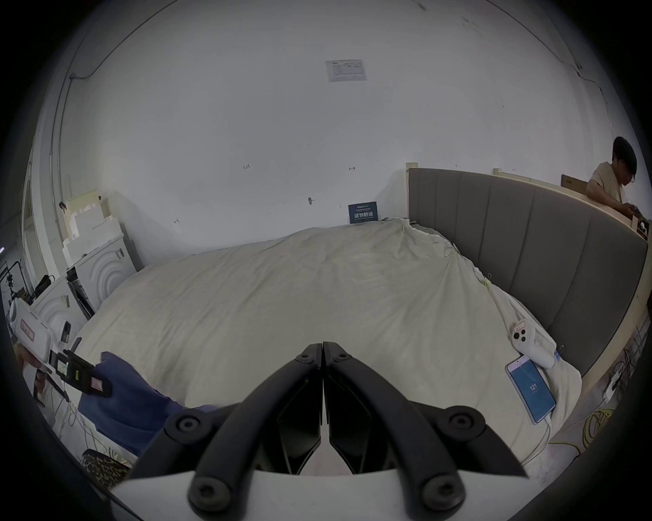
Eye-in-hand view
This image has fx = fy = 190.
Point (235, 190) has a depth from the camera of 1045 mm.
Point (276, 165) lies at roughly 1001 mm from the camera.
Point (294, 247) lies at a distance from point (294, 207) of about 331 mm.
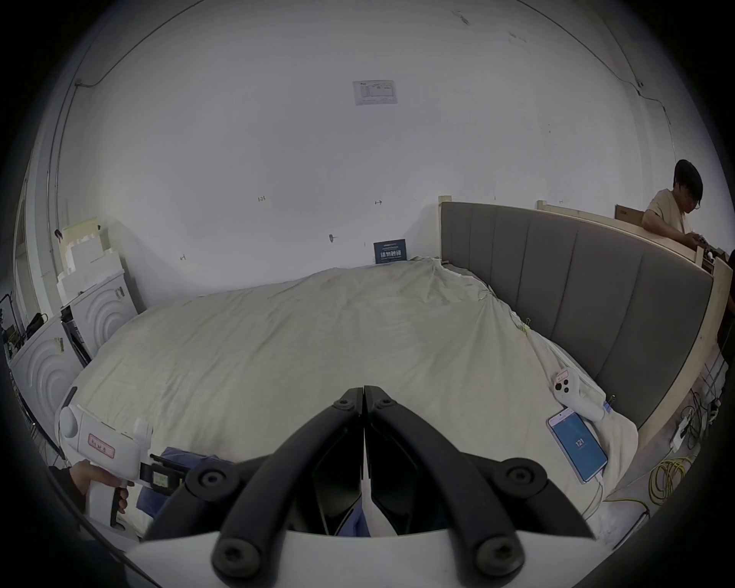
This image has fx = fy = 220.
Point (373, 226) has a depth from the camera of 1122 mm.
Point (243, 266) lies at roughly 1115 mm from the camera.
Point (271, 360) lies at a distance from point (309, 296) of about 375 mm.
